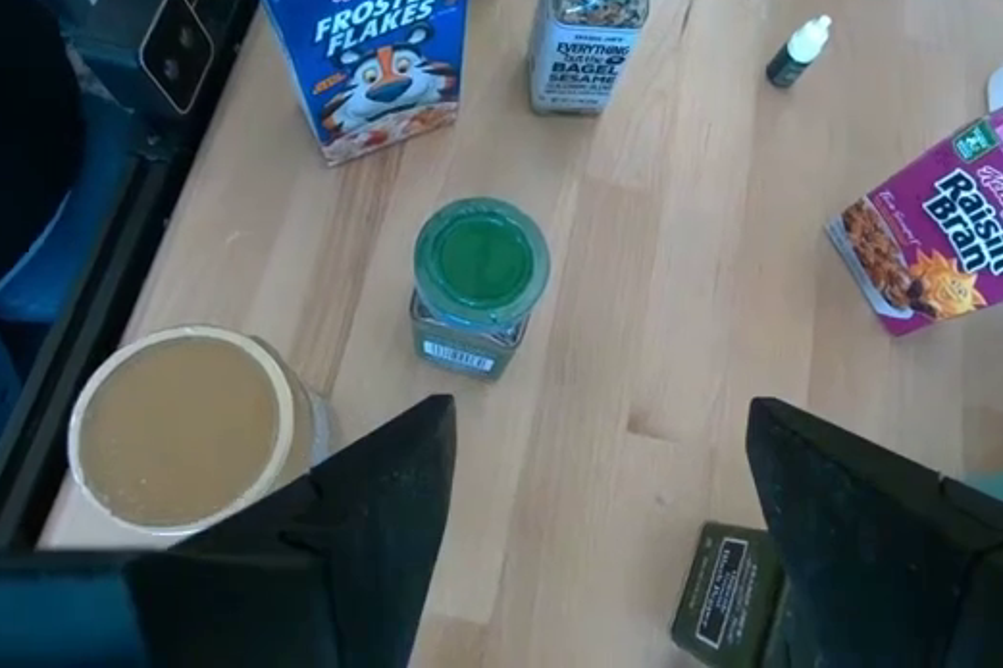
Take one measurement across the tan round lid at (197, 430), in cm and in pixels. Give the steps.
Real span ≈ 5.6 cm
Endpoints: (72, 430), (289, 430)
Span in the image = 289 - 72 = 217 px
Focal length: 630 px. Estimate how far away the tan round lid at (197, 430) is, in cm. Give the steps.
Depth = focal length * real span / span in the image = 630 * 5.6 / 217 = 16.3 cm
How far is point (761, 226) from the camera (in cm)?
35.0
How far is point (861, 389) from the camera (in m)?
0.334
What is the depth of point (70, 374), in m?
0.269
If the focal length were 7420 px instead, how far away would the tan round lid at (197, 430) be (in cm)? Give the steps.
Depth = focal length * real span / span in the image = 7420 * 5.6 / 217 = 191.5 cm
